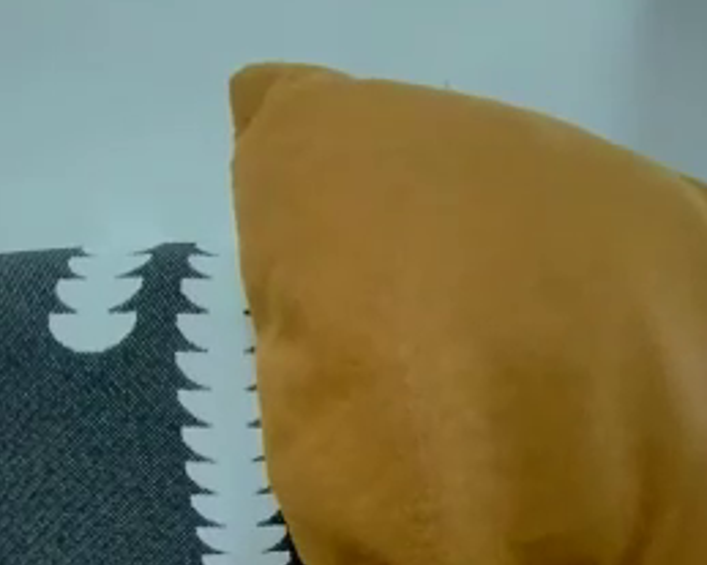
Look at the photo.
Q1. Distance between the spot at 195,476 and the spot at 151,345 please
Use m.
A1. I'd say 0.066 meters.

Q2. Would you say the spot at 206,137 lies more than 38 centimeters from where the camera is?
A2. no

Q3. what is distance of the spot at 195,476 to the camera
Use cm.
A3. Depth: 19.0 centimeters.

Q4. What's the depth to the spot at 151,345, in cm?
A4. 19.4 centimeters from the camera.

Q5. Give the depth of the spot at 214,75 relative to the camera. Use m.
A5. Depth: 0.226 meters.

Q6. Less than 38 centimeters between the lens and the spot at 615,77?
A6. yes

